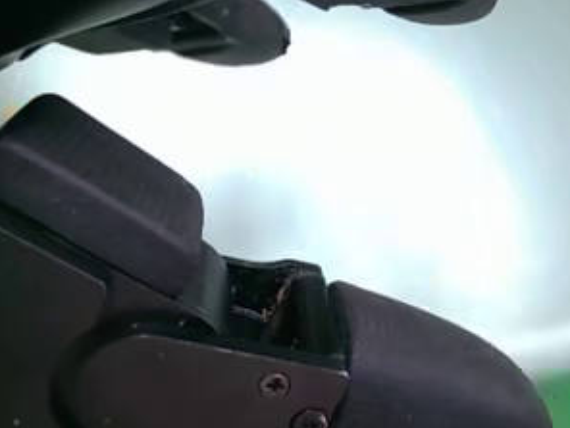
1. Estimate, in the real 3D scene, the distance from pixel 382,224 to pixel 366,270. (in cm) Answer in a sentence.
It's about 1.9 cm.
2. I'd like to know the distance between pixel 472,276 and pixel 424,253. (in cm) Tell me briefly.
Around 1.8 cm.
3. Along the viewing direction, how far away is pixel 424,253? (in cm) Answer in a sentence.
The depth is 26.0 cm.
